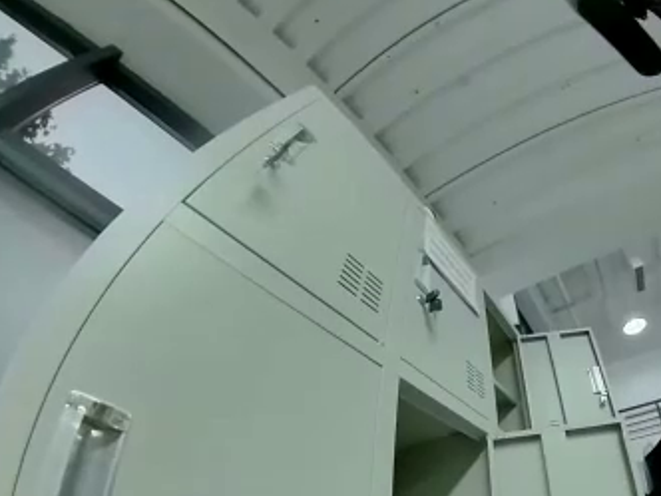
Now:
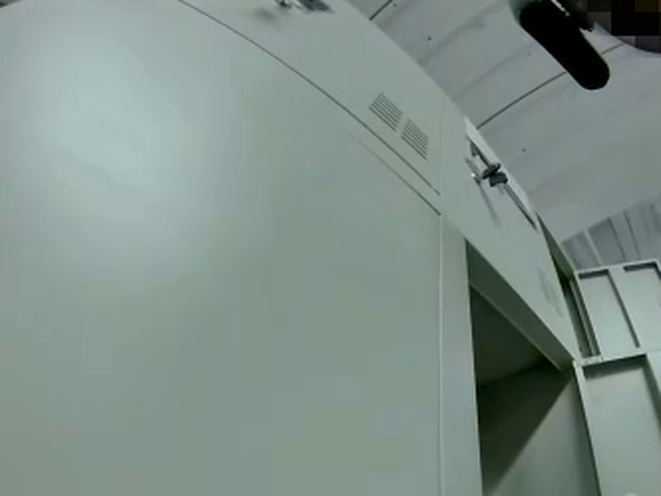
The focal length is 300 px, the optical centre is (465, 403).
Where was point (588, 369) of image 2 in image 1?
[497, 443]
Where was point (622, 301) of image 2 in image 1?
[554, 366]
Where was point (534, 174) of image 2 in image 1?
[501, 227]
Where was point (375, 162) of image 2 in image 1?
[339, 346]
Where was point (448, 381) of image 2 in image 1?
[374, 489]
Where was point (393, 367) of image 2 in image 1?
[345, 489]
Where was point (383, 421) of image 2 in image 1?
out of view
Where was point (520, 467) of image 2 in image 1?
out of view
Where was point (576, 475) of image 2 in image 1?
out of view
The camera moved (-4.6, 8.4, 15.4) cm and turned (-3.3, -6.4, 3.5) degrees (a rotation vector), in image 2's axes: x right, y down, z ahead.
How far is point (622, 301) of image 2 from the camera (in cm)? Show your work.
In image 1: (554, 366)
Lens distortion: too large to triangulate
Estimated depth ≈ 73.3 cm
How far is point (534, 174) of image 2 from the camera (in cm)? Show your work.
In image 1: (501, 227)
Lens distortion: too large to triangulate
Estimated depth ≈ 142.1 cm
